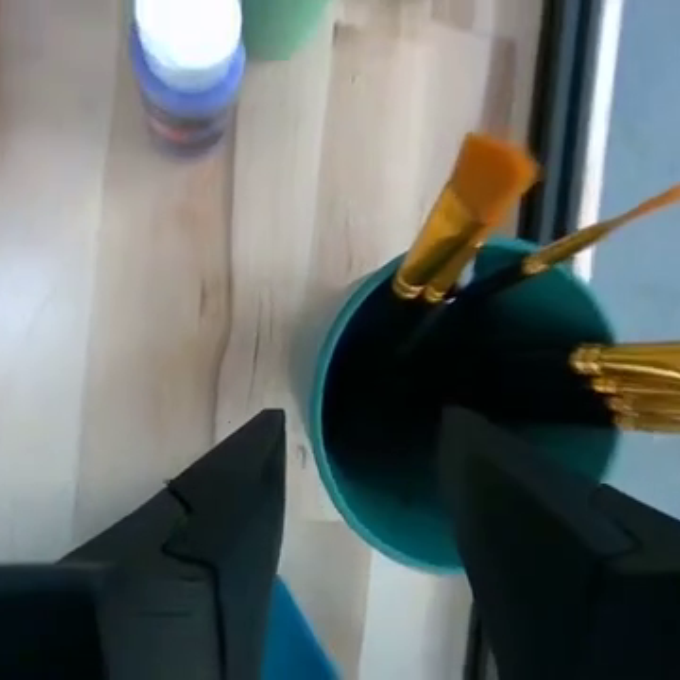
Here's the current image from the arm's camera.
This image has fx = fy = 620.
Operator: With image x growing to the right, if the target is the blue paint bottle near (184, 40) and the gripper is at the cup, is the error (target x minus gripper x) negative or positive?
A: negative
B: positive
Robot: A
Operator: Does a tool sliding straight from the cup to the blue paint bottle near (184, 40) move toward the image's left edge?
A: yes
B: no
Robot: A
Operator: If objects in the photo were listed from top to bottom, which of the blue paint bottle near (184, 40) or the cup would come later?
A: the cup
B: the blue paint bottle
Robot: A
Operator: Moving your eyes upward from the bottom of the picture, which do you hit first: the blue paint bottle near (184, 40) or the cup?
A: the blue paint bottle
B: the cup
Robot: B
